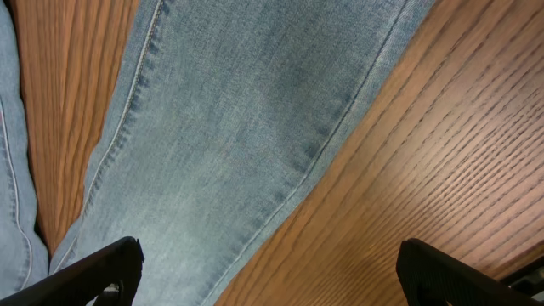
Question: From the end effector's own viewpoint, up or down to point at the jeans @ (x=252, y=76)?
Answer: Nudge it up.

Question: Compute the distance along the gripper's forward axis from the finger tips to the jeans @ (x=252, y=76).
Answer: Approx. 4.4 inches.

Question: distance left right from fingers to the jeans @ (x=252, y=76)?
Answer: I'd say 0.5 inches to the left.

